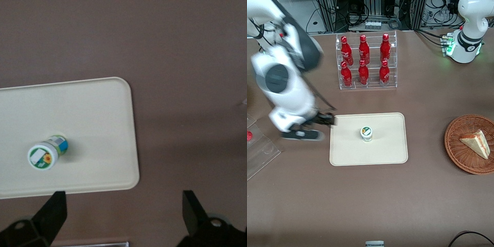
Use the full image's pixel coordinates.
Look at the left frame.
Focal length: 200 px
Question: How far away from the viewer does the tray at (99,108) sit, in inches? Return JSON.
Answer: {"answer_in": 17.9}

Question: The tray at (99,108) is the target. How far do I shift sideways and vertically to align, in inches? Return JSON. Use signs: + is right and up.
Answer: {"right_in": -3.1, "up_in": 1.9}

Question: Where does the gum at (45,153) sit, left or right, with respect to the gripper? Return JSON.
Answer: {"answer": "left"}

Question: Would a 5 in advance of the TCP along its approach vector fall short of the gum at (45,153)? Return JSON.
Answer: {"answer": true}

